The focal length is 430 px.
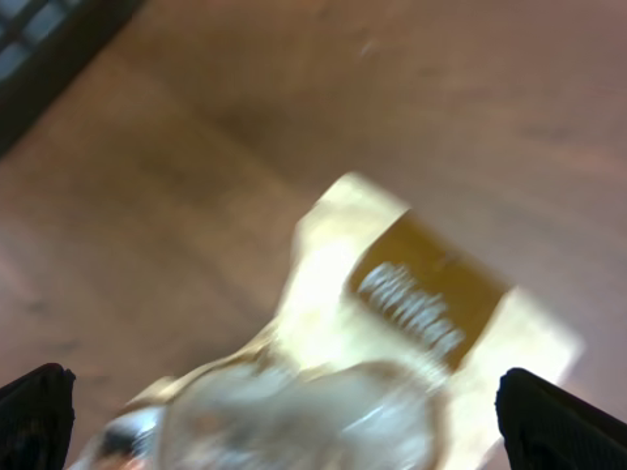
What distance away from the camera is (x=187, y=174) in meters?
0.283

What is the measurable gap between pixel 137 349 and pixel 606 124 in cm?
30.9

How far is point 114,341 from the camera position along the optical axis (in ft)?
0.841

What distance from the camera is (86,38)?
30.7 cm

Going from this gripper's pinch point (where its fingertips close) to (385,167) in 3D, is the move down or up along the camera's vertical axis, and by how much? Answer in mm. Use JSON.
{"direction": "up", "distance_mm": 76}

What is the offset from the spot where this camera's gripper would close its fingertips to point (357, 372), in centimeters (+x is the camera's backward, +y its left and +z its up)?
(-11.0, -2.5, -3.2)

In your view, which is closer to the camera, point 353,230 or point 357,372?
point 357,372

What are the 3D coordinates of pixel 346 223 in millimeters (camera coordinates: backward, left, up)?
(-236, -18, 6)

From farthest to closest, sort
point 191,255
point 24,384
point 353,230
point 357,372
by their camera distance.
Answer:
point 191,255 > point 353,230 > point 357,372 > point 24,384

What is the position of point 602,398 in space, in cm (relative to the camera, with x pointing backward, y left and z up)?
(-21.2, -14.1, -8.0)

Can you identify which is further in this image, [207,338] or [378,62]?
[378,62]

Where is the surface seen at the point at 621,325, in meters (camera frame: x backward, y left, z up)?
(-0.220, -0.156, -0.046)

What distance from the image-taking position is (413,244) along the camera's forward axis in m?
0.228

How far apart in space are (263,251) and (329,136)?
3.40 inches

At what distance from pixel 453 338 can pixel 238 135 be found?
0.185 m

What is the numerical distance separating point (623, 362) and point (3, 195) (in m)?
0.404

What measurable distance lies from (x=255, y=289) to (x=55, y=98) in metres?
0.224

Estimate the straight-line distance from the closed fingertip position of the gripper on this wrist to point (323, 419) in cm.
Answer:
11.6

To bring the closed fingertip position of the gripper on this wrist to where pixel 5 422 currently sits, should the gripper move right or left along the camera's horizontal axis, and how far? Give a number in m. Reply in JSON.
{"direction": "left", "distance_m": 0.049}

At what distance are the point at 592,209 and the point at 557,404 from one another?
20.1 centimetres

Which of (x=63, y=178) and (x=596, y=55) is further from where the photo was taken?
(x=63, y=178)

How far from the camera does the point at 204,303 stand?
0.835 feet

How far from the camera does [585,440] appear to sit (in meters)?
0.070

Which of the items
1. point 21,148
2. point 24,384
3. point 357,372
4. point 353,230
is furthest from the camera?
point 21,148

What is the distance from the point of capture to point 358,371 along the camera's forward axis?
20.5 cm

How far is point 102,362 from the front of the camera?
0.832 ft

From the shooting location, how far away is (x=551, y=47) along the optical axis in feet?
0.893
